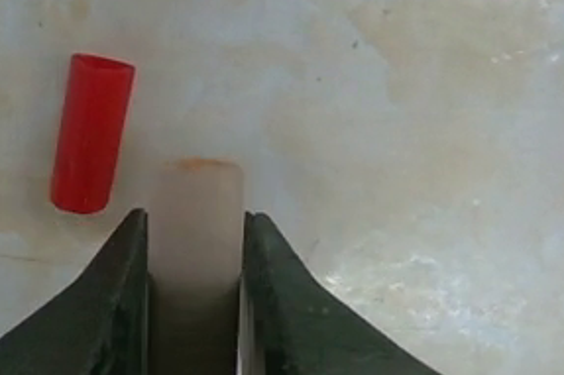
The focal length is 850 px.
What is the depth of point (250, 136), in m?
0.17
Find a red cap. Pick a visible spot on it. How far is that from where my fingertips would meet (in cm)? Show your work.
Where the fingertips would meet: at (198, 238), depth ~ 14.9 cm
Red cap: at (101, 77), depth ~ 16.4 cm
Forward = object depth - fingertip depth = 16.4 - 14.9 = 1.5 cm
Right of the fingertips ~ -1.9 cm
Down from the fingertips ~ -2.9 cm
Total distance = sqrt(forward**2 + right**2 + down**2) = sqrt(1.5**2 + (-1.9)**2 + (-2.9)**2) = 3.8 cm
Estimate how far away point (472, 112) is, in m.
0.17
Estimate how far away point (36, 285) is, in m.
0.18
